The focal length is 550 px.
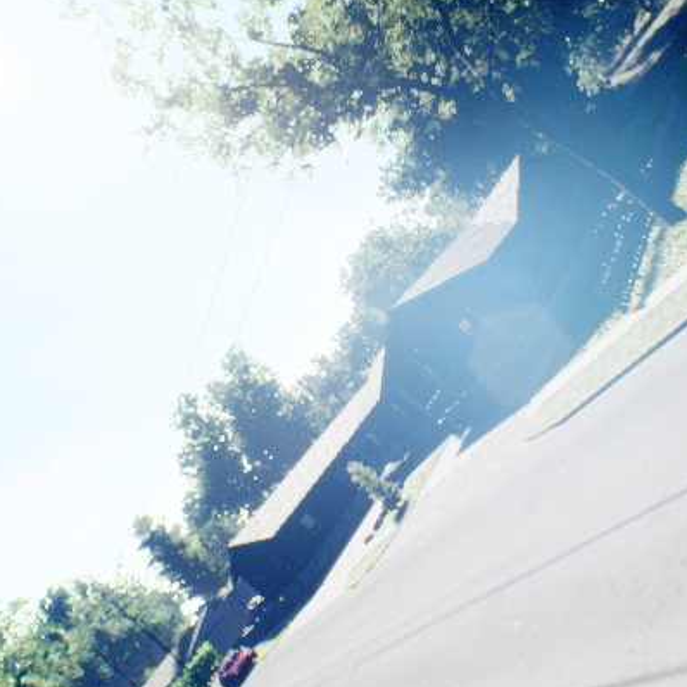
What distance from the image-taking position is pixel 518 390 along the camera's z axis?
23011mm

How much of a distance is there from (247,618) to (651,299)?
3071 inches

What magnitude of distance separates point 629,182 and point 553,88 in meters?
30.4

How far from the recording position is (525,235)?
26888 millimetres

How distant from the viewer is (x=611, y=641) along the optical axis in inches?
292

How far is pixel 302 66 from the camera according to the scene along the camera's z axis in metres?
17.3

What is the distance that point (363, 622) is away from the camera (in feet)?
67.9

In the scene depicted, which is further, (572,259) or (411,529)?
(572,259)

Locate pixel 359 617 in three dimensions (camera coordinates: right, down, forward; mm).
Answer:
(792, 10071, 21708)

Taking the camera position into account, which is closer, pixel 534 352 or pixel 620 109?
pixel 534 352

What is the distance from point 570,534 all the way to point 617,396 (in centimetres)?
399

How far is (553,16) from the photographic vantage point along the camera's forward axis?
151ft

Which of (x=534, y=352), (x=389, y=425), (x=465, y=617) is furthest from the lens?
(x=389, y=425)

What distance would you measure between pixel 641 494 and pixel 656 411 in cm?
213

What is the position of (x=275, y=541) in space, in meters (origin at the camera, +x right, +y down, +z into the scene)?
(-4.72, 14.49, 43.67)

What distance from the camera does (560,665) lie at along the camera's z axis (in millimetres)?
8160

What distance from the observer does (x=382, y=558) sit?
83.2 feet

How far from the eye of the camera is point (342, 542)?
1643 inches

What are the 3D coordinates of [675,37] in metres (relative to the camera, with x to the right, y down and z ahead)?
(27.88, -25.69, 41.25)

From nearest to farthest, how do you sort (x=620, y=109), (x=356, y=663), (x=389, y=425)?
(x=356, y=663)
(x=389, y=425)
(x=620, y=109)

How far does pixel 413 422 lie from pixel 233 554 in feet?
66.5

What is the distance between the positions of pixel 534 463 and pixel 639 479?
5690 mm

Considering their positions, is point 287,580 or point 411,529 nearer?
point 411,529
